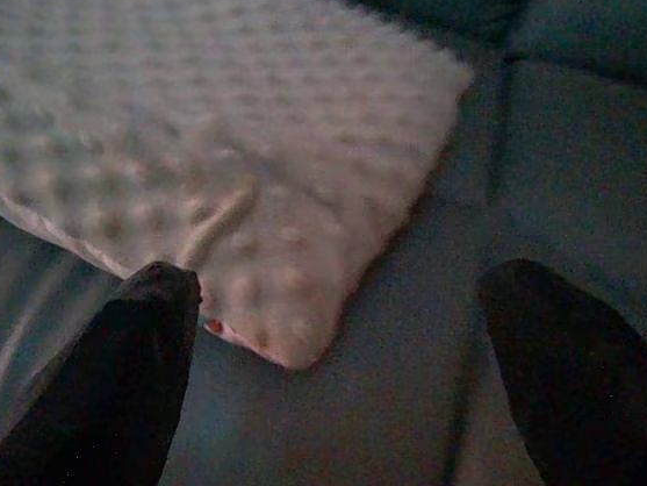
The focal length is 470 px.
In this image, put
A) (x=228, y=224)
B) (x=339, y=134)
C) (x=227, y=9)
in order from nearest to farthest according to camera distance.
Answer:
1. (x=228, y=224)
2. (x=339, y=134)
3. (x=227, y=9)

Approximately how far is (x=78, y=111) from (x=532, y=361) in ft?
0.67

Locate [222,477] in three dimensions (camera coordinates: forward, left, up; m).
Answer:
(0.179, 0.039, -0.091)

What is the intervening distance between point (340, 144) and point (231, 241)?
84 mm

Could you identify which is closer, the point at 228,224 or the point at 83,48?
the point at 228,224

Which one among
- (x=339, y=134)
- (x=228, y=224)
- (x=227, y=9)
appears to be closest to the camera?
(x=228, y=224)

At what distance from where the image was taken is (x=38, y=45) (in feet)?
0.78

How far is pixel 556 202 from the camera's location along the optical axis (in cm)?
29.6

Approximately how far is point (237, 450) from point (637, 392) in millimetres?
155

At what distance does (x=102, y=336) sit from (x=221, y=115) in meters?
0.17

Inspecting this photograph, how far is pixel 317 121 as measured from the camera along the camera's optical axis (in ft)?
0.79

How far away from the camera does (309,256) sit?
0.18m

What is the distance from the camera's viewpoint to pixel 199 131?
0.20 metres

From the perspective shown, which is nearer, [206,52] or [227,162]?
[227,162]

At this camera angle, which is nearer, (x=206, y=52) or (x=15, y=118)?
(x=15, y=118)

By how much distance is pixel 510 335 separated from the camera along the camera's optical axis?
3.60 inches

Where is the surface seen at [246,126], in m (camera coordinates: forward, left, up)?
(0.220, 0.036, 0.054)

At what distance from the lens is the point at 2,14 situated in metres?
0.25

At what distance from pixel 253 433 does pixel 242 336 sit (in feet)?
0.14

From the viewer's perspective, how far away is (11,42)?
23.5 centimetres

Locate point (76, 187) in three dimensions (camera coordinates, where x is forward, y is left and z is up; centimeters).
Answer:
(19.0, 10.1, 2.2)

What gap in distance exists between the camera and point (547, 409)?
7.8cm

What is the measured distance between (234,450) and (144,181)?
0.367 ft
